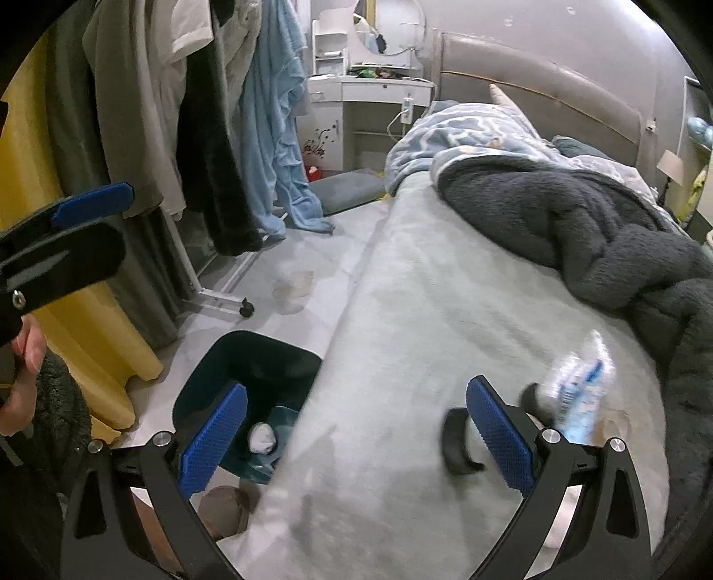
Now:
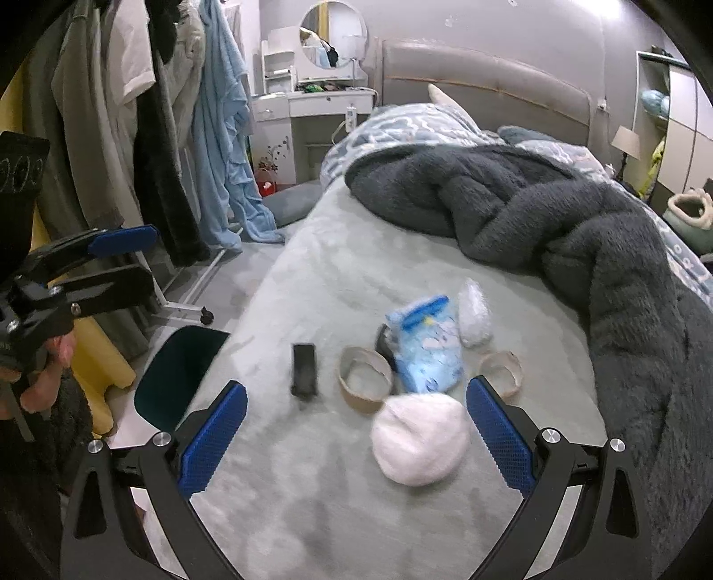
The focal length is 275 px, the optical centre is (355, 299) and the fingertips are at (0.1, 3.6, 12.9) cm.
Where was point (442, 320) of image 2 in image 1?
[595, 385]
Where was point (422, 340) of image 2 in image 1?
[578, 406]
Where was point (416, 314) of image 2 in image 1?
[583, 382]
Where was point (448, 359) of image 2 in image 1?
[587, 422]
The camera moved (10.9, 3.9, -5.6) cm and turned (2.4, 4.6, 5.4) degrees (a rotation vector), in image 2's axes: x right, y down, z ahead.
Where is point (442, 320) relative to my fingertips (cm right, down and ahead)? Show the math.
Match in image 1: (595, 385)
Lens distortion: too large to triangulate
Depth ~ 21.2 cm
Right of the camera ~ 7.0 cm
Down from the camera ~ 1.7 cm
From the fingertips = (right, down, depth) - fingertips = (7.0, 1.7, 21.2) - (0.1, 3.6, 12.9) = (6.9, -1.9, 8.3) cm
If I closed now, would that point be between the fingertips? no
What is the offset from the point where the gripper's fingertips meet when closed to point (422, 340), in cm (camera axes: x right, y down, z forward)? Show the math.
Match in image 1: (578, 406)
Lens distortion: too large to triangulate
Depth ~ 20.8 cm
Right of the camera = (x - centre x) * depth / focal length = (422 - 355) * 20.8 / 275 = 5.1 cm
Down from the camera = (y - centre y) * depth / focal length = (340 - 299) * 20.8 / 275 = 3.1 cm
From the fingertips = (right, down, depth) - fingertips = (5.1, 3.1, 20.8) - (0.1, 3.6, 12.9) = (5.0, -0.5, 7.9) cm
If I closed now, would that point be between the fingertips? no
